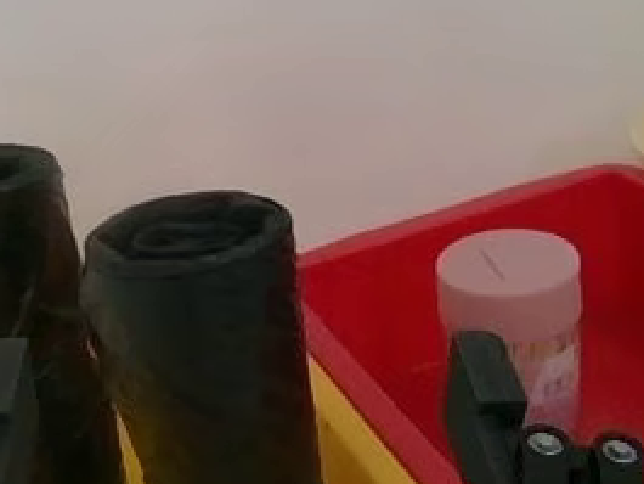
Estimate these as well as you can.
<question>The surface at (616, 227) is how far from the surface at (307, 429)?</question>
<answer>30 cm</answer>
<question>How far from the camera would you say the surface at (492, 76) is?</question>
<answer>53 cm</answer>
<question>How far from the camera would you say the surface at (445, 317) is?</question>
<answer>38 cm</answer>
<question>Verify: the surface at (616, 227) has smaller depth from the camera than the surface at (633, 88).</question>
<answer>yep</answer>
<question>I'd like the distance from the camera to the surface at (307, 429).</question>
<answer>24 cm</answer>
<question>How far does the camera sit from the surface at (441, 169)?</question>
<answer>54 cm</answer>
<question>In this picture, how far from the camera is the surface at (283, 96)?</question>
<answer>48 cm</answer>
